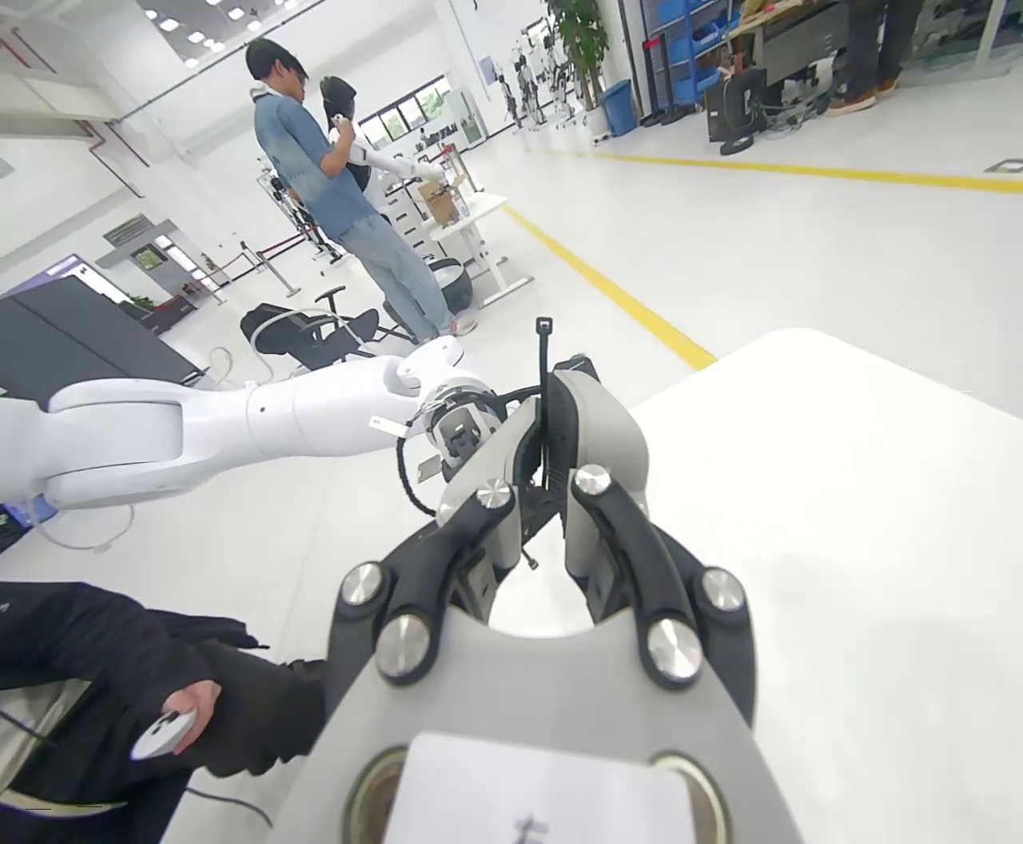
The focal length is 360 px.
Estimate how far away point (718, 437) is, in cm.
47.3
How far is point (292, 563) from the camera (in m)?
1.588
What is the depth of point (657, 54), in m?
3.849
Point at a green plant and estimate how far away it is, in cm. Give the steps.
Position in the image: (584, 36)
Endpoints: (567, 55), (607, 40)
Size in pixels = √((607 − 567)² + (55 − 40)²) = 43 px
Physical size ≈ 45.8 cm
Distance from the camera = focal length × physical size ÷ size in pixels = 360 × 45.8 ÷ 43 = 383.4 cm
